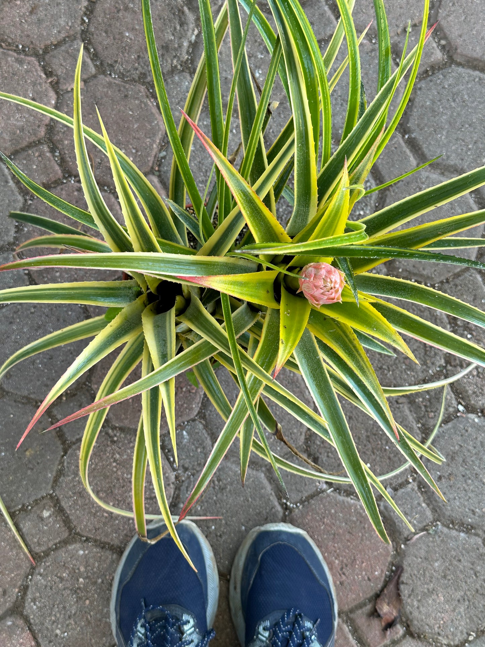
The hexagonal paver stone @ 107,488 is approximately 11.9 cm in width.
The real-world length of the dead leaf fragment comes to approximately 7.3 cm.
To grasp the dead leaf fragment, the gripper must open about 2.8 cm.
